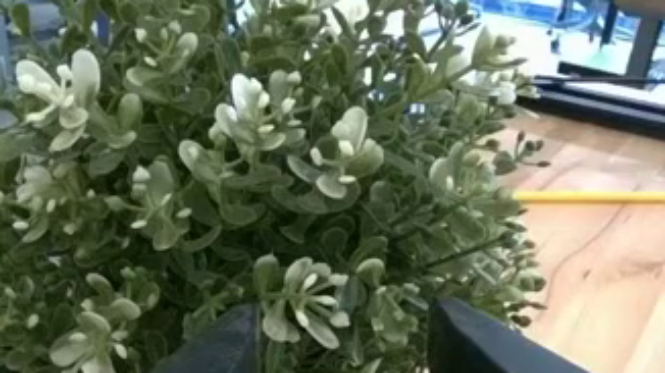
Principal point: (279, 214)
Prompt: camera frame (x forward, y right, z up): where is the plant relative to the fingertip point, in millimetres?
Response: (34, -22, 31)

